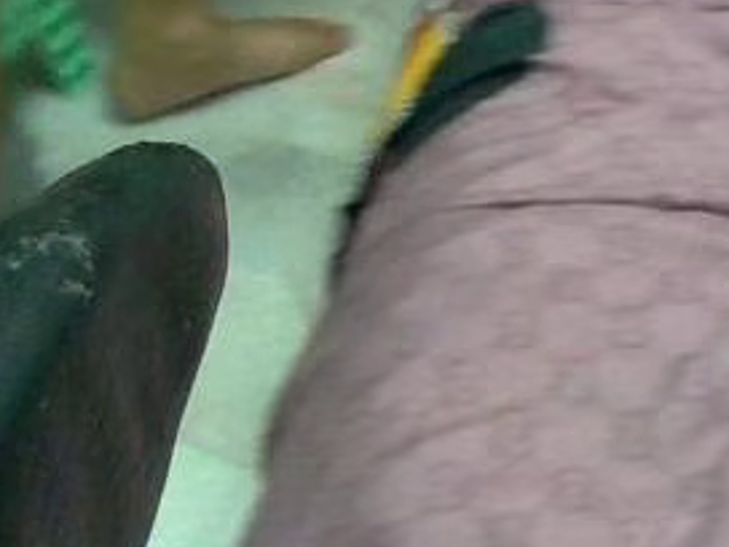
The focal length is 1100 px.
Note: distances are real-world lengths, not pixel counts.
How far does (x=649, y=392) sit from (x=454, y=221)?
10.3cm

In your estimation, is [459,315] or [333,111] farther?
[333,111]

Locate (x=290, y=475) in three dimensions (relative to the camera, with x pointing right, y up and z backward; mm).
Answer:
(-22, -62, -358)

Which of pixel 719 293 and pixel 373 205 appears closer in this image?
pixel 719 293

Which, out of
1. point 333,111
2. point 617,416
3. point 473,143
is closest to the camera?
point 617,416

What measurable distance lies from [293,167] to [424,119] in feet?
1.742

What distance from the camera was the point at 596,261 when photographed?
13.90 inches

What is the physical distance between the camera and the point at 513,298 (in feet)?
1.146

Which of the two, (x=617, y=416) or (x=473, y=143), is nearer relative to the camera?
(x=617, y=416)

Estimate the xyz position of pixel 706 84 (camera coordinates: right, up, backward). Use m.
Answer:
(0.134, 0.074, -0.415)

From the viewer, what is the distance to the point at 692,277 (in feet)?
1.122

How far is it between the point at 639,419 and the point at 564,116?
144 mm

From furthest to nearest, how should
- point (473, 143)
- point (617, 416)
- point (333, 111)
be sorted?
point (333, 111) > point (473, 143) > point (617, 416)

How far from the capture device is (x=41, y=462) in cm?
6.8

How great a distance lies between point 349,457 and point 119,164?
251 millimetres

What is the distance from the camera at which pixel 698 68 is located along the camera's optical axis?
0.422 metres

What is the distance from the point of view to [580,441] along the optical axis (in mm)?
310

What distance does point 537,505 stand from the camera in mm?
299

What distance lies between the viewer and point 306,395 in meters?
0.387

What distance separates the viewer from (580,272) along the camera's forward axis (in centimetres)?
35.2

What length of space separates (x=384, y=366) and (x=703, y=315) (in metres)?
0.100

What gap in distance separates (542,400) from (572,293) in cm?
4.2

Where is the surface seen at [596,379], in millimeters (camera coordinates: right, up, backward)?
(68, -31, -322)
